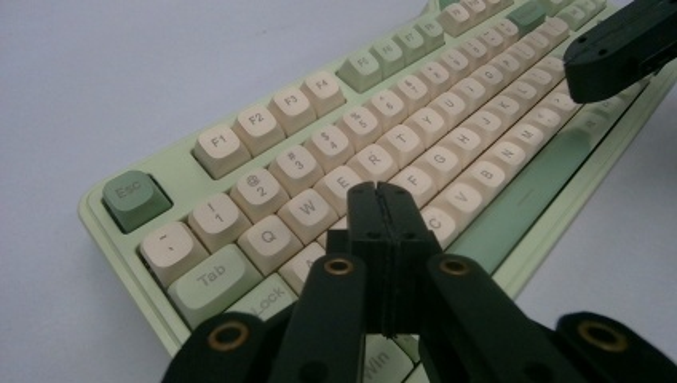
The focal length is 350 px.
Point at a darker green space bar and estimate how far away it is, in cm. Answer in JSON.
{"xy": [486, 243], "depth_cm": 13.4}
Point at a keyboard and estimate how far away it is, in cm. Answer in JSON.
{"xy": [441, 114], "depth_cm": 17.2}
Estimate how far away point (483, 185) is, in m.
0.148
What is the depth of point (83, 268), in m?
0.145
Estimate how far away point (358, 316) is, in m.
0.055
